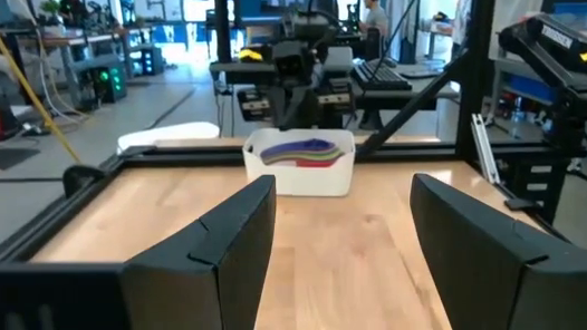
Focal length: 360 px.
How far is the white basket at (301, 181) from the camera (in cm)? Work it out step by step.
True size: about 18.8 cm
Edges: (244, 161), (352, 163)
Size in pixels = sqrt((352 - 244)^2 + (163 - 161)^2) = 108 px
Depth = focal length * true size / size in pixels = 360 * 18.8 / 108 = 62.7 cm
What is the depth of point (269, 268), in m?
0.456
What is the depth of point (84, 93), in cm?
437.3
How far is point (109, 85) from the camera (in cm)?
457.3
